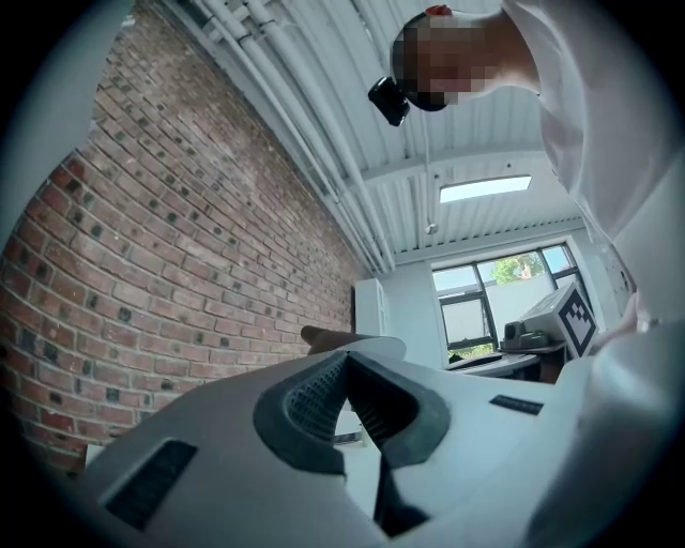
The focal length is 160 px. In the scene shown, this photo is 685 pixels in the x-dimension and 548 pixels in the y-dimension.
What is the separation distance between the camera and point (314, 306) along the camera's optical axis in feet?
3.695

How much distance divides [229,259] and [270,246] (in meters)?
0.264

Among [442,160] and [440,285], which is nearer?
[442,160]

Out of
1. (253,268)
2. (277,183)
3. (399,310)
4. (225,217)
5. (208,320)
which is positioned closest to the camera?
(208,320)

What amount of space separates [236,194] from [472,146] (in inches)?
84.67

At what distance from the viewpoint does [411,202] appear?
79.89 inches

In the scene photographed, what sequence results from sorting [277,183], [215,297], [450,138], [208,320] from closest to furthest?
[208,320]
[215,297]
[277,183]
[450,138]

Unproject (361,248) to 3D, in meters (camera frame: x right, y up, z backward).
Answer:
(0.220, 0.372, -2.340)

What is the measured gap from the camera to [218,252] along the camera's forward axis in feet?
1.810

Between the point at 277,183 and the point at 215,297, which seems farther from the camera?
the point at 277,183

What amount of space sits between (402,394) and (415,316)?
2823mm

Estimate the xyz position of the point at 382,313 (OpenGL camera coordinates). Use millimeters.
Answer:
(427, -457, -1842)

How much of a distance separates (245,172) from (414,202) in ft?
6.656

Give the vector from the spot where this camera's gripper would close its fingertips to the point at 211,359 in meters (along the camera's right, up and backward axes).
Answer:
(-0.493, -0.253, -0.333)

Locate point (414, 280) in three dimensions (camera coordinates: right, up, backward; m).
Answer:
(1.252, -0.123, -2.823)

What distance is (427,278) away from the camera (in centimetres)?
276.3

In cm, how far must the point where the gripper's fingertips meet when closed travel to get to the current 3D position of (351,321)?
163.5

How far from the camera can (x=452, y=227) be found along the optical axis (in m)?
2.395

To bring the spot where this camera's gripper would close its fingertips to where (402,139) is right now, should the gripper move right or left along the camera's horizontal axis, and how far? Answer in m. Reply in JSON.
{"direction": "right", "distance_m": 0.558}

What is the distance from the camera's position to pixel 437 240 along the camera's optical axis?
2705 millimetres

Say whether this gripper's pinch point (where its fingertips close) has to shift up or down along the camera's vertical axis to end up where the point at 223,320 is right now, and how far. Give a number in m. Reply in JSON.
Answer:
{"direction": "down", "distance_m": 0.126}

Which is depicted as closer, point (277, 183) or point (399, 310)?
point (277, 183)

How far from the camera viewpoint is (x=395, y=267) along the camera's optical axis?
306.1 cm

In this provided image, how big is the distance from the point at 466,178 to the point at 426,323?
7.229 feet

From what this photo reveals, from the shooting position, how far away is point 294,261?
40.01 inches

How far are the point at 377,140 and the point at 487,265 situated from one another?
3091 mm

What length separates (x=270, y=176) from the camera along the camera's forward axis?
884 mm
